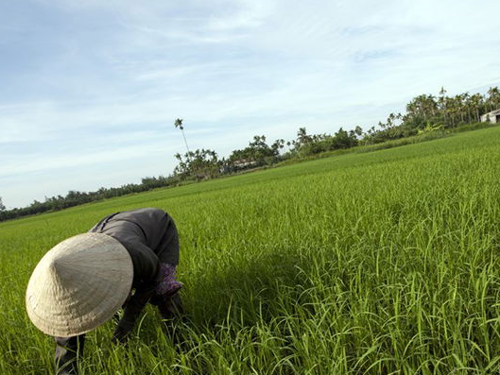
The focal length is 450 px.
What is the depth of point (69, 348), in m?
1.592
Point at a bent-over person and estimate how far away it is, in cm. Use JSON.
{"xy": [104, 282], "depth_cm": 150.4}
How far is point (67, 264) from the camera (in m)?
1.437
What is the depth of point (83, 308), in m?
1.463
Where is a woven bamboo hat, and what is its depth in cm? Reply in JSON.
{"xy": [78, 284], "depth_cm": 144.2}
